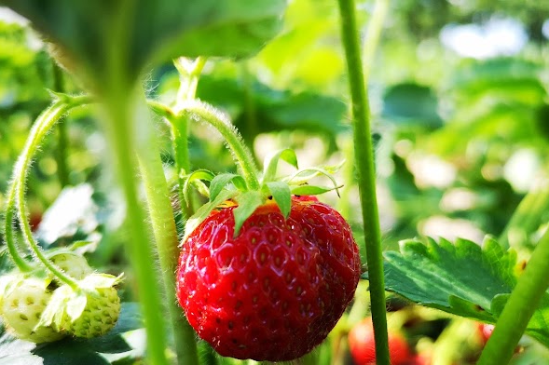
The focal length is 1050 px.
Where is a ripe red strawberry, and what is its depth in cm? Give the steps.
Pixel: (268, 279)
Edges: (183, 307), (358, 251)
Size in the image = sqrt((358 - 183)^2 + (307 - 251)^2) = 184 px
Physical size ≈ 3.1 cm
Distance from the camera = focal length * physical size / size in the image = 1050 * 3.1 / 184 = 17.7 cm
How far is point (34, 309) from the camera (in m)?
0.189
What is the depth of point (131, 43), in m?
0.121
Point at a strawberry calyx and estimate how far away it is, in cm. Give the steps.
Pixel: (254, 188)
Edges: (185, 197), (336, 168)
Size in the image = sqrt((336 - 185)^2 + (197 - 168)^2) = 154 px
Physical size ≈ 2.6 cm
Distance from the camera = focal length * physical size / size in the image = 1050 * 2.6 / 154 = 17.7 cm
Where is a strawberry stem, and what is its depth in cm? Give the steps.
Pixel: (21, 180)
Edges: (25, 269), (61, 96)
Size in the image = sqrt((61 - 25)^2 + (269 - 96)^2) = 177 px
Physical size ≈ 2.9 cm
Distance from the camera = focal length * physical size / size in the image = 1050 * 2.9 / 177 = 17.2 cm
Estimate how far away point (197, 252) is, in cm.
18.0
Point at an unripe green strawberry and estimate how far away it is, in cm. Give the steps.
Pixel: (85, 306)
Edges: (42, 323), (116, 294)
Size in the image = sqrt((116 - 42)^2 + (323 - 294)^2) = 79 px
Physical size ≈ 1.4 cm
Distance from the camera = focal length * physical size / size in the image = 1050 * 1.4 / 79 = 18.6 cm
